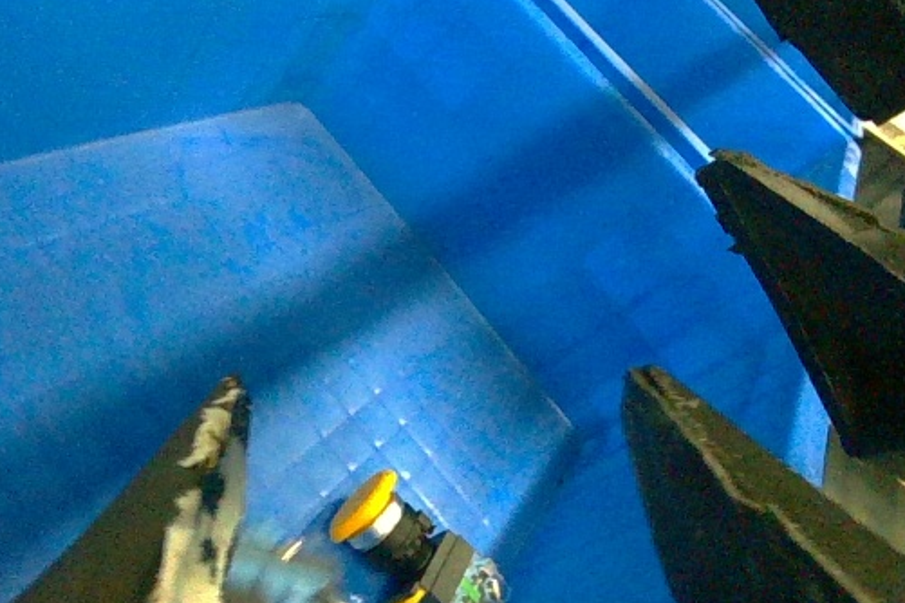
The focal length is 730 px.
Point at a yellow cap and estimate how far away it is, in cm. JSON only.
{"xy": [371, 499], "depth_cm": 30.4}
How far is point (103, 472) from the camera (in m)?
0.283
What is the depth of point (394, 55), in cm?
45.1
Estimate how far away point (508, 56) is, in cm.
41.4
